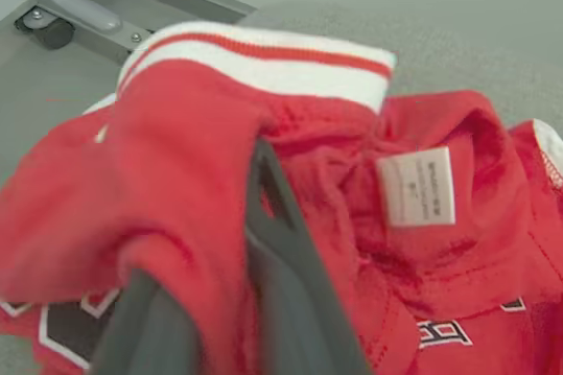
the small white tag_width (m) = 0.025
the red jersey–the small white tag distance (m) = 0.063
